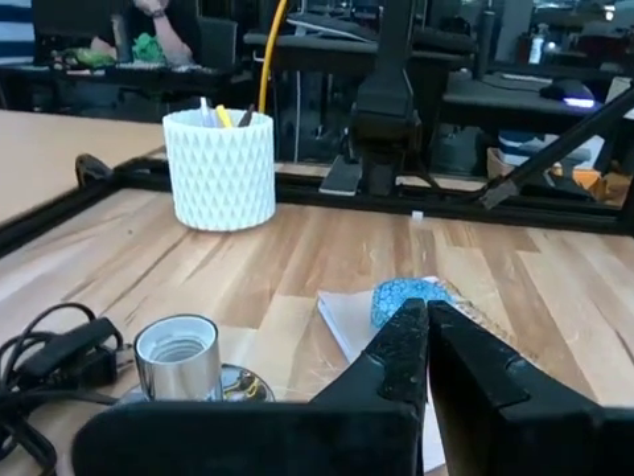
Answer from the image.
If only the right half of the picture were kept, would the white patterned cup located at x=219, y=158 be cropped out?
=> yes
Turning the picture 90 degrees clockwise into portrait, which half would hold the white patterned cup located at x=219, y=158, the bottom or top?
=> top
